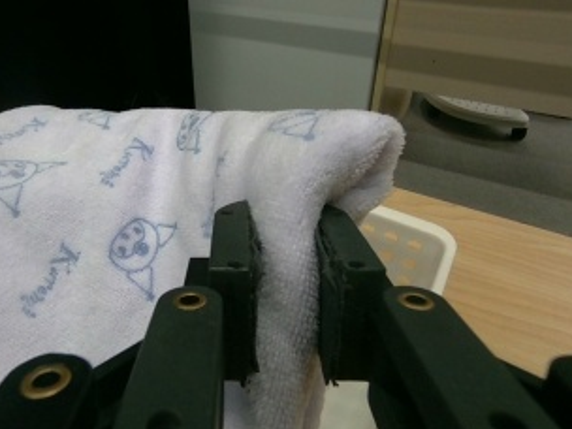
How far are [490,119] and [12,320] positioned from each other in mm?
1817

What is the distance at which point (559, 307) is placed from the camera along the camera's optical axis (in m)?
0.32

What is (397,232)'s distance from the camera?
0.27m

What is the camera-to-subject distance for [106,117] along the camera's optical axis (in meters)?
0.17

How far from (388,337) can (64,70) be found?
118.1 cm

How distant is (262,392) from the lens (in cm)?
8.1

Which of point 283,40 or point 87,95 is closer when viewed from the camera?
point 87,95

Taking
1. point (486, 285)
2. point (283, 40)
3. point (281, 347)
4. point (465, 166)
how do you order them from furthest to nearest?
point (465, 166) → point (283, 40) → point (486, 285) → point (281, 347)

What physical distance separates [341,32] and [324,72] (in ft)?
0.43

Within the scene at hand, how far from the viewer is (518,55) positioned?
114.5 centimetres

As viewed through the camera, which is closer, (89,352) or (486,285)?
(89,352)

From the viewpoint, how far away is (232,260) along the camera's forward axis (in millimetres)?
77

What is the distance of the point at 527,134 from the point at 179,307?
1.96 metres

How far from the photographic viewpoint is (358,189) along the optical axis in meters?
0.11

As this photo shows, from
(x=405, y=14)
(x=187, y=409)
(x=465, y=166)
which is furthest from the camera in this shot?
(x=465, y=166)

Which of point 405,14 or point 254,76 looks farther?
point 254,76

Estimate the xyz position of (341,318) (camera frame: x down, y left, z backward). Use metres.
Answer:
(0.019, -0.010, -0.077)

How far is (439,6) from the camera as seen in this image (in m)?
1.14

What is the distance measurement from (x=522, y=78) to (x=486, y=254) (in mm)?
1019

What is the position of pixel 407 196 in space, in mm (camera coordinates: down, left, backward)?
(-18, -120, -425)

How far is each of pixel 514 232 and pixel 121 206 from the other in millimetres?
364

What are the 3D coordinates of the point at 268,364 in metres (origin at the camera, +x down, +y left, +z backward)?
(0.030, 0.004, -0.083)

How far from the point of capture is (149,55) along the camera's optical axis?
4.029 feet
